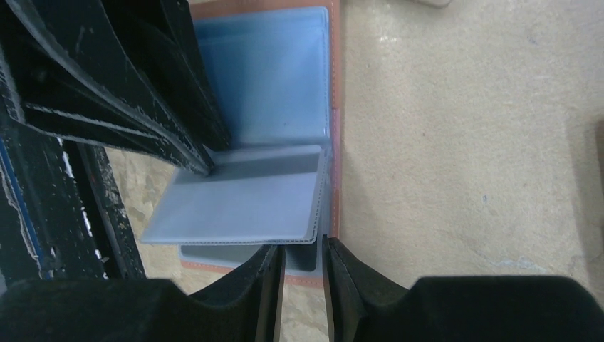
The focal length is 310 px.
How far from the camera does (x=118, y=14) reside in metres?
0.106

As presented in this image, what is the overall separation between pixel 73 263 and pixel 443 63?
0.960 ft

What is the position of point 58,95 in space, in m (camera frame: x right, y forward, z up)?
(-0.097, 0.119, 0.031)

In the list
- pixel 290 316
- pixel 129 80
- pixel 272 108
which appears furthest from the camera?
pixel 290 316

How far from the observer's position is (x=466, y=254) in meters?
0.155

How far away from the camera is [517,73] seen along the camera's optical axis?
0.446ft

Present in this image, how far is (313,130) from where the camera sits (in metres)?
0.161

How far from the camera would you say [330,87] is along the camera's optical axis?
15.6 centimetres

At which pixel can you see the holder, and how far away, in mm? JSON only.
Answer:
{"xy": [271, 78], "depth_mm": 160}

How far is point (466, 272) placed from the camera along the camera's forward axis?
6.16 inches

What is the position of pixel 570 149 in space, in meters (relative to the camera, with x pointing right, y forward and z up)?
(0.116, 0.135, 0.011)

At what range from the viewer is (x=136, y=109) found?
4.45 inches

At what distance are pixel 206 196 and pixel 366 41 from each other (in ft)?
0.368

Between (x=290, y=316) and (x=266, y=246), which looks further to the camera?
(x=290, y=316)

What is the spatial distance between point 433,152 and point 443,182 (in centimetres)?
1.5

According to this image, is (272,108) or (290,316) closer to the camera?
(272,108)

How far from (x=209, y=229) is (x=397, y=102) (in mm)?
109

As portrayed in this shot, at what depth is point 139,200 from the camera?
0.214m
